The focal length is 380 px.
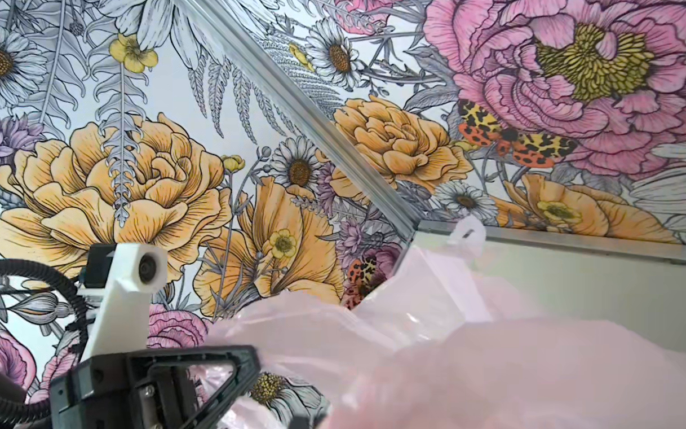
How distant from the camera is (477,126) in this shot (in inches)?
22.81

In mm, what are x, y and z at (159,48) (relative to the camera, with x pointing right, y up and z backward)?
(-316, 263, -624)

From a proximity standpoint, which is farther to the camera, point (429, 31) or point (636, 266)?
point (636, 266)

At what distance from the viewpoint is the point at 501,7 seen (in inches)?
16.29

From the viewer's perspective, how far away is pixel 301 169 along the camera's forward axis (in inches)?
31.32

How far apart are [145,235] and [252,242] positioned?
19.7 centimetres

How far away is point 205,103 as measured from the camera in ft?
2.207

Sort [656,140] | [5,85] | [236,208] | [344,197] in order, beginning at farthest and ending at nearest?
[344,197] > [236,208] > [5,85] > [656,140]

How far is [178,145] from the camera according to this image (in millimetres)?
649

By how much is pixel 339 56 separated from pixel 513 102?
0.266m

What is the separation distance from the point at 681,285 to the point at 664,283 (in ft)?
0.053

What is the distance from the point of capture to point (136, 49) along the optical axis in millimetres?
604

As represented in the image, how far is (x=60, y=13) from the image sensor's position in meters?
0.542

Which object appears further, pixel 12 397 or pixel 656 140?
pixel 656 140

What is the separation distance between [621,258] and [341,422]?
2.096 ft

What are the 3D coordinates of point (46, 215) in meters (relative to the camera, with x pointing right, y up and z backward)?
(-0.457, -0.002, -0.542)

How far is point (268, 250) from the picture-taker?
0.759 metres
